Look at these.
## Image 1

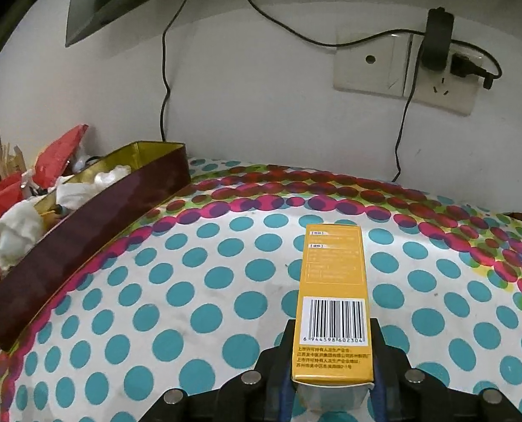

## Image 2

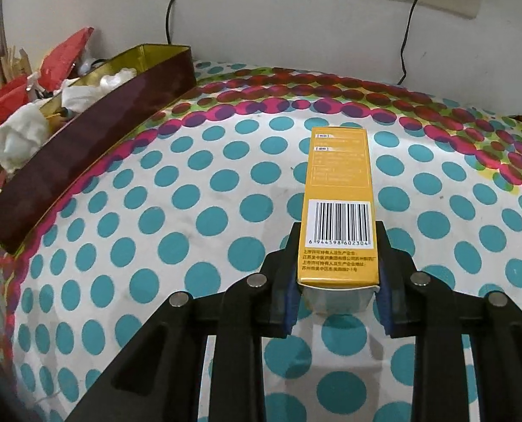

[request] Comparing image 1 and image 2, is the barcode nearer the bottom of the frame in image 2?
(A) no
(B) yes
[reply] A
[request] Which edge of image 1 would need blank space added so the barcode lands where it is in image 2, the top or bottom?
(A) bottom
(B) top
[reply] A
